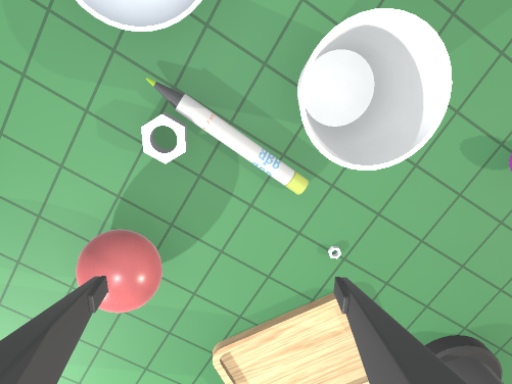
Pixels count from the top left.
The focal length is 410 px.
<question>Is the tray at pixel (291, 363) still farther away than 8cm along the line the tool tip is pointing? Answer yes or no.</question>
<answer>Yes.</answer>
<question>Can you tell how far the cup at pixel (375, 89) is from the camera? Tell me briefly.</question>
<answer>Depth: 30.8cm.</answer>
<question>Quick check: fingertips to the ball, along the approach axis, how far? Tell me briefly.</question>
<answer>About 10.9cm along the axis.</answer>
<question>what in-plane offset gets the end effector aligned with the nut at pixel (154, 147) in the wrist cam view
Tell me briefly.</question>
<answer>About 5.8cm left and 3.1cm up.</answer>
